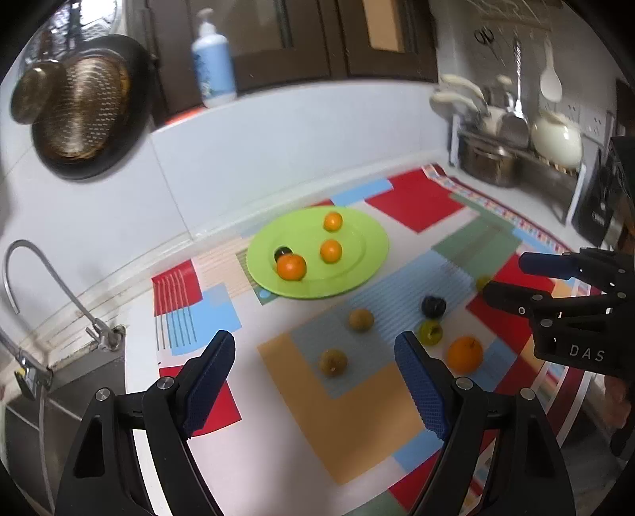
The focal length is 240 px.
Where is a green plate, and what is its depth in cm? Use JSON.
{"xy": [357, 274], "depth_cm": 31.8}
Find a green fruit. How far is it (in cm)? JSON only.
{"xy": [431, 332], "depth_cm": 22.7}
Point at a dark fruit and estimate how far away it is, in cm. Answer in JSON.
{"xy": [283, 251], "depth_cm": 35.3}
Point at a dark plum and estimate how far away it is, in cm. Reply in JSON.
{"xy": [433, 306], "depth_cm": 25.1}
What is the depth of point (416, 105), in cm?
45.4
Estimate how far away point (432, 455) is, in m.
0.153
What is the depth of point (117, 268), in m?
0.338
